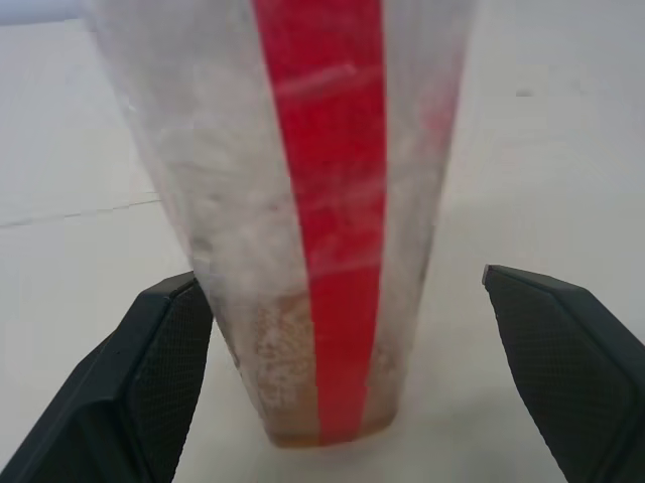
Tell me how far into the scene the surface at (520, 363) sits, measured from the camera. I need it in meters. roughly 0.085 metres
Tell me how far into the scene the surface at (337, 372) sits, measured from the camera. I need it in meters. roughly 0.090 metres
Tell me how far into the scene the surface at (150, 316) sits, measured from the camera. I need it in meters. roughly 0.069 metres
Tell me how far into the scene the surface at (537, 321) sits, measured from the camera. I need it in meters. roughly 0.079 metres
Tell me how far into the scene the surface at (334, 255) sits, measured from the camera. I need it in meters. roughly 0.070 metres
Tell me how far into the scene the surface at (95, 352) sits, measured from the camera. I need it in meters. roughly 0.065 metres
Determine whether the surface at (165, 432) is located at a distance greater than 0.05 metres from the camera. yes
